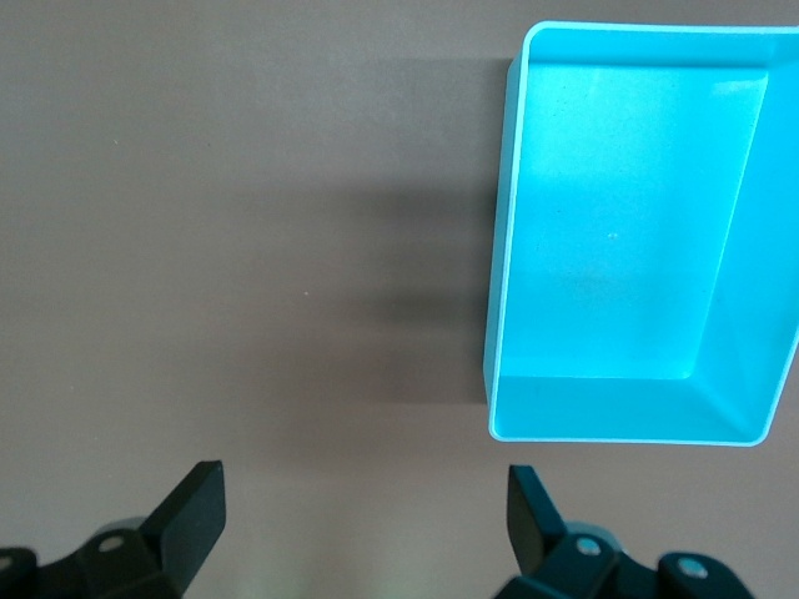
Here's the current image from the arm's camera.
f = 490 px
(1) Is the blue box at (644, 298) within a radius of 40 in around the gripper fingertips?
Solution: yes
